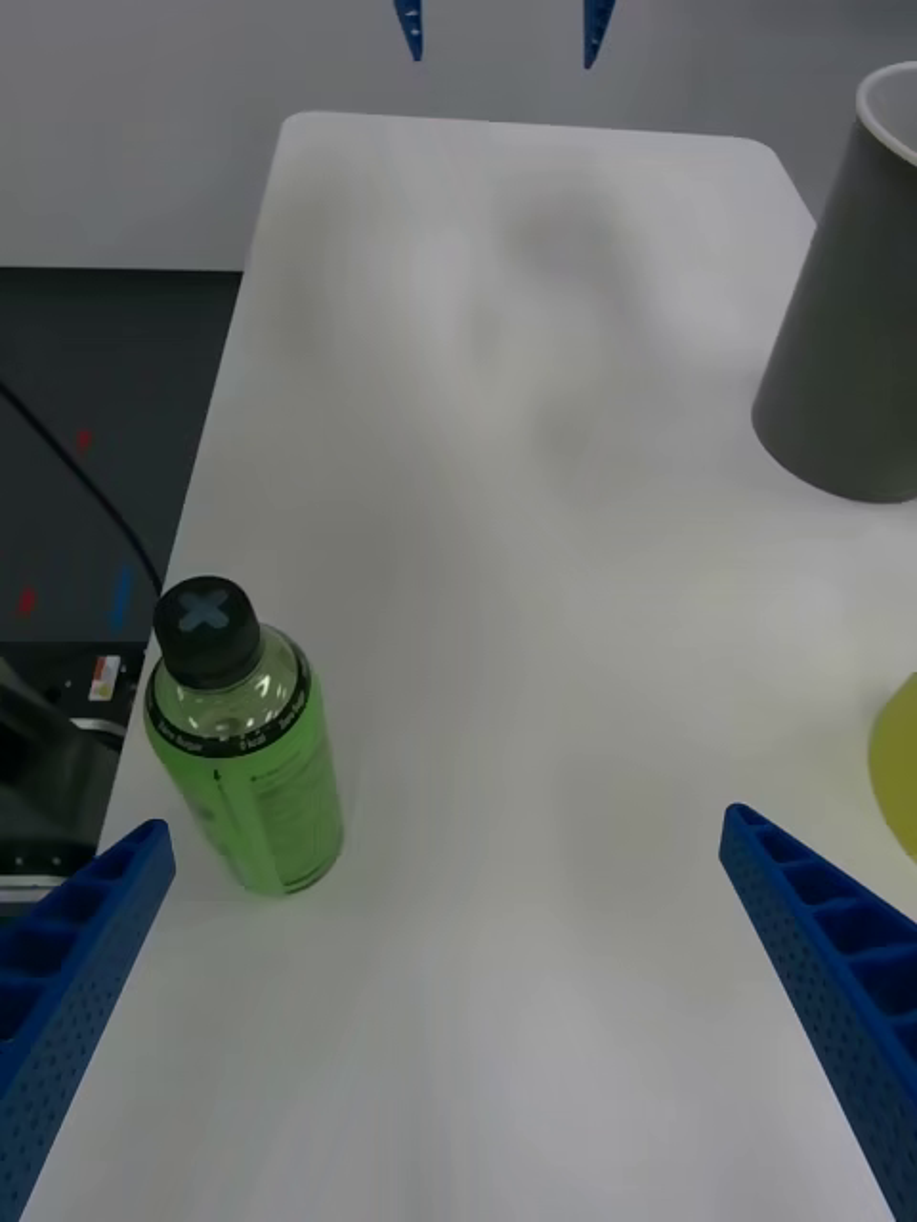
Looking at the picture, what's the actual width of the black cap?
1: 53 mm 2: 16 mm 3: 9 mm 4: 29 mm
4

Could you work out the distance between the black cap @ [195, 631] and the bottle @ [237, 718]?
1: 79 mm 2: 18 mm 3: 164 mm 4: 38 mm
4

